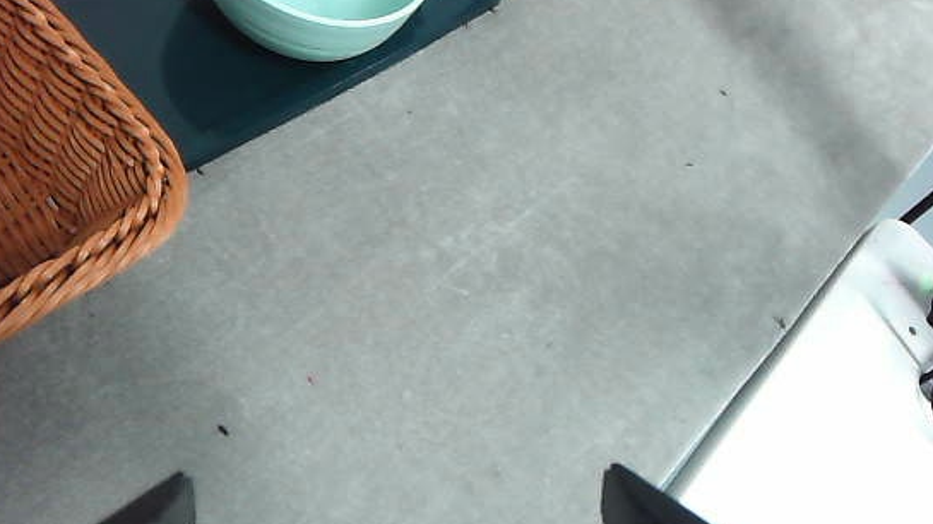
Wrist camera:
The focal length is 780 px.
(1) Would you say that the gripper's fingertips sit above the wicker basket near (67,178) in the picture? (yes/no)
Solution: no
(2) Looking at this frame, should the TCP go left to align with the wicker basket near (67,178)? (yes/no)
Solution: yes
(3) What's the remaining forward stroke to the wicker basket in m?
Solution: 0.205
